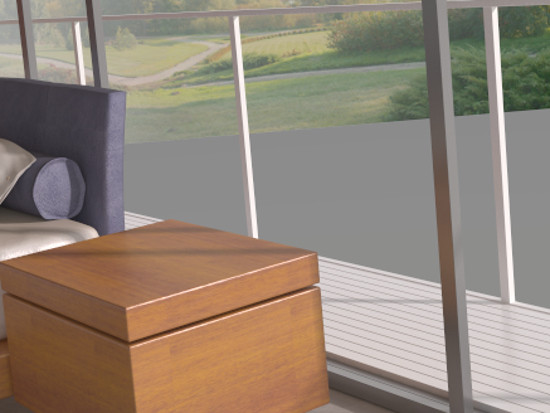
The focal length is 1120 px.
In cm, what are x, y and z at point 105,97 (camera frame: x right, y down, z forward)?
(-51, -32, 329)

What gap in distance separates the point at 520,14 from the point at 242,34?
5.65 m

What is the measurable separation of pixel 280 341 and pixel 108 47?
833 inches

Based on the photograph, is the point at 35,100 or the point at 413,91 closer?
the point at 35,100

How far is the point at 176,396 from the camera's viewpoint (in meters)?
2.55

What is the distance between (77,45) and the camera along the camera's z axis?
569cm

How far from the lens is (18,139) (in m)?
3.71

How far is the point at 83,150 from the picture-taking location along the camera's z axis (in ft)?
11.1

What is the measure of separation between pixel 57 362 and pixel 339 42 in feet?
68.9

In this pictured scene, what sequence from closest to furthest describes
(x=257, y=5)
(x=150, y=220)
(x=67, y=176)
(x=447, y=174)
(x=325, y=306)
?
1. (x=447, y=174)
2. (x=67, y=176)
3. (x=325, y=306)
4. (x=150, y=220)
5. (x=257, y=5)

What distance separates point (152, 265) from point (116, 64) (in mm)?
21066

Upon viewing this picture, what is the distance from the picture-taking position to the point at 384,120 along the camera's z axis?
2370 centimetres

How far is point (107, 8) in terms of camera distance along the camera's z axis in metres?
23.1

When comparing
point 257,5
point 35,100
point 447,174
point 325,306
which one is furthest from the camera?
point 257,5

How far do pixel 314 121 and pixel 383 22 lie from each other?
8.22 ft

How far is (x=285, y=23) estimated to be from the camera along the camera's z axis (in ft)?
76.2

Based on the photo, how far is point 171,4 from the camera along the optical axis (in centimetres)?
2310

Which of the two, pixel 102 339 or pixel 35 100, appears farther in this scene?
pixel 35 100

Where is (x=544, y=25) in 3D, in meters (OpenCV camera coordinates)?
(5.45, -3.70, 23.32)

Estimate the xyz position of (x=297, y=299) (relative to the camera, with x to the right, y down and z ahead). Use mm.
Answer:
(52, 221, 2751)

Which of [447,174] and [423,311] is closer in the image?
[447,174]

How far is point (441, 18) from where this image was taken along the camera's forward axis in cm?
281

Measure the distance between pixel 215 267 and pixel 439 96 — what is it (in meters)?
0.71
